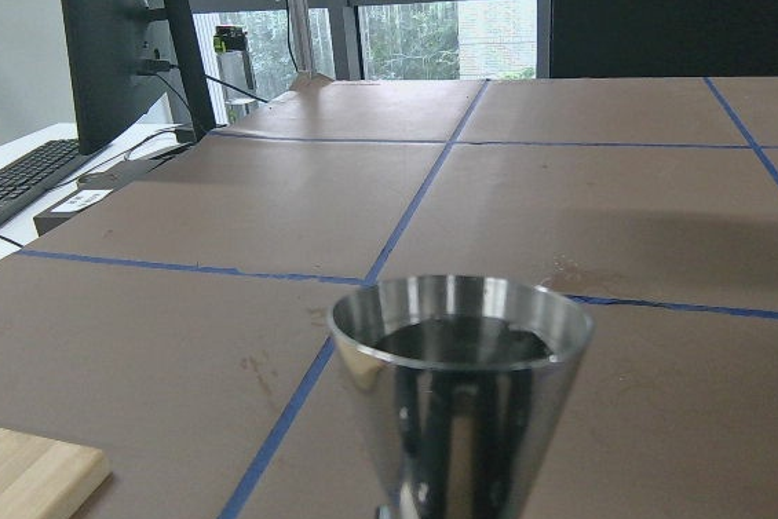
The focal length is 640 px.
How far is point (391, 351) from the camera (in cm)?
13.3
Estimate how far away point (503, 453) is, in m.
0.105
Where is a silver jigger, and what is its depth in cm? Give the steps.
Position in the image: (449, 432)
Endpoints: (353, 400), (563, 400)
Apparent size = 563 - 353 = 210 px
Physical size ~ 3.5 cm
Distance = focal length * physical size / apparent size = 640 * 3.5 / 210 = 10.7 cm
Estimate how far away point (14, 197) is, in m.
1.083
